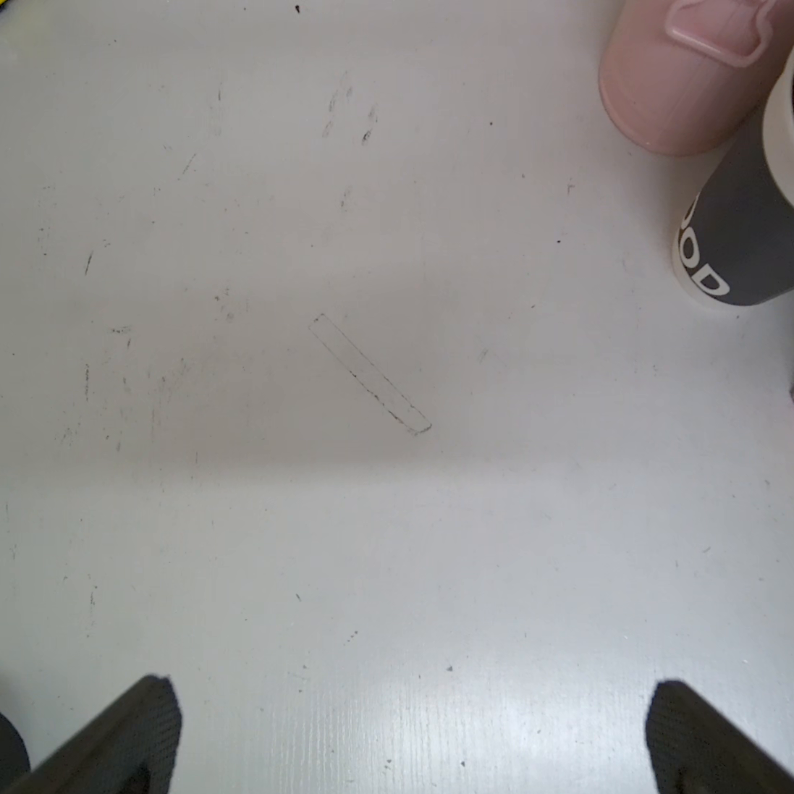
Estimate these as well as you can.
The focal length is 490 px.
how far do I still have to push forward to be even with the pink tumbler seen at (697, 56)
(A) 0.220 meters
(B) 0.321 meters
A
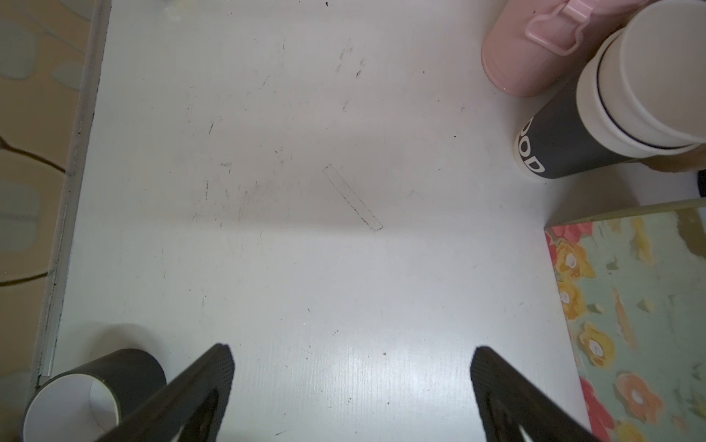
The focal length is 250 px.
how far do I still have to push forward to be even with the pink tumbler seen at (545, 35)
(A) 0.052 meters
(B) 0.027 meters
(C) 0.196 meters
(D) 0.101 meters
C
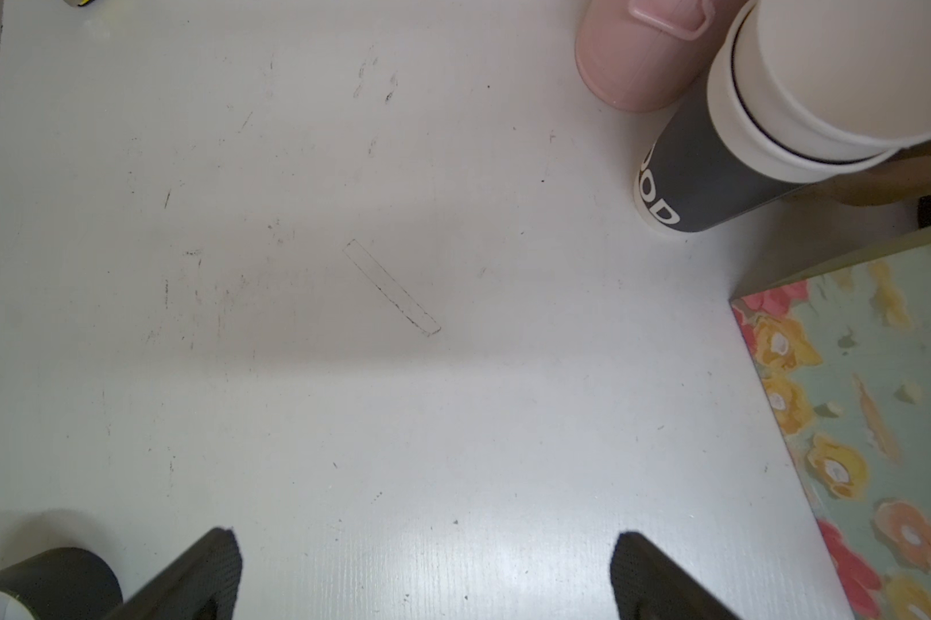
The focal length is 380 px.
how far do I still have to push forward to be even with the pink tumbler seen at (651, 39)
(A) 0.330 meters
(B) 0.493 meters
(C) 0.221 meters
C
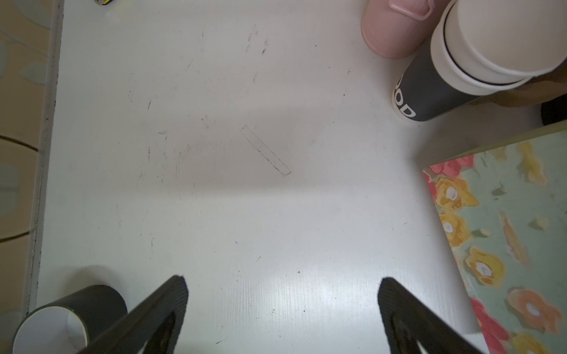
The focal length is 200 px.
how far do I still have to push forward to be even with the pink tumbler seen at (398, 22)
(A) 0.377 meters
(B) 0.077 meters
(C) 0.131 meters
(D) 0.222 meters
D
